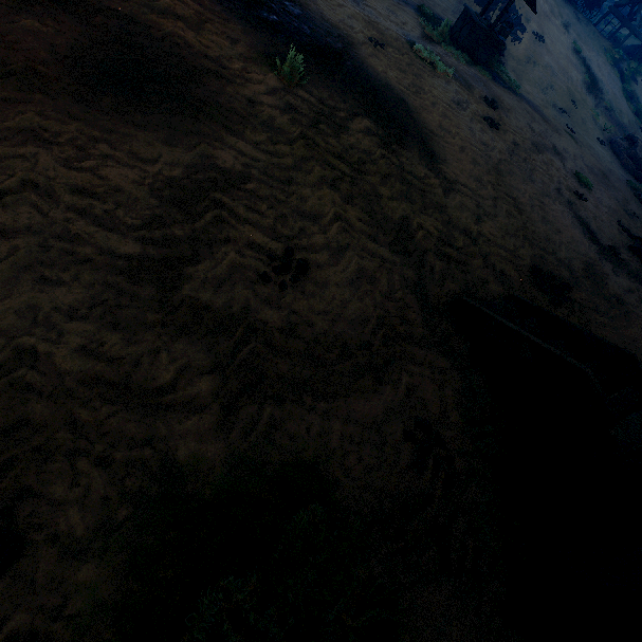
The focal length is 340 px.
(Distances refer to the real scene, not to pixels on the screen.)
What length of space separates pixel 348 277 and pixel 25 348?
2648mm

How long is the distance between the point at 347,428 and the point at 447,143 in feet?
21.0

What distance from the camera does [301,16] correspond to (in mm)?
6410

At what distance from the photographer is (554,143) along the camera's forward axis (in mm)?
10846

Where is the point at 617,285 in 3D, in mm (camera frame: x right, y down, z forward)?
(6022, -725, 6827)

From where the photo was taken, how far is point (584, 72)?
18.8 metres

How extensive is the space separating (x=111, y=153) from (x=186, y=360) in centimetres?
204

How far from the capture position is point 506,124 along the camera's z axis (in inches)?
363

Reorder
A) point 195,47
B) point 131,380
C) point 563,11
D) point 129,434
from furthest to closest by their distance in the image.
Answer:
point 563,11 > point 195,47 > point 131,380 > point 129,434

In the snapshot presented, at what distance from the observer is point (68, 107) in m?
3.03

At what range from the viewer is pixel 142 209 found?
9.36 feet

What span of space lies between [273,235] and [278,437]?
1958 millimetres

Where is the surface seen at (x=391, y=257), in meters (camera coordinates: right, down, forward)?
(0.86, -0.77, 4.09)

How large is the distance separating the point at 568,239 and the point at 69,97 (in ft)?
28.3

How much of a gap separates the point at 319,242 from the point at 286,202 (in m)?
0.61

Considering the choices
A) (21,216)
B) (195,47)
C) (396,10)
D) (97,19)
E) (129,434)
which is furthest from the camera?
(396,10)

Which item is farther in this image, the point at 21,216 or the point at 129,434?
the point at 21,216

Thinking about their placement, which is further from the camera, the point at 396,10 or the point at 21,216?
the point at 396,10

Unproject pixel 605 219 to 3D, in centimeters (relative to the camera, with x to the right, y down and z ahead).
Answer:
(789, -281, 931)

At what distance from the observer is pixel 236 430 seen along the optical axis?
236 centimetres

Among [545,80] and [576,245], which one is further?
[545,80]

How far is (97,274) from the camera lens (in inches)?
95.8

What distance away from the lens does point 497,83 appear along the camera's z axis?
37.9ft
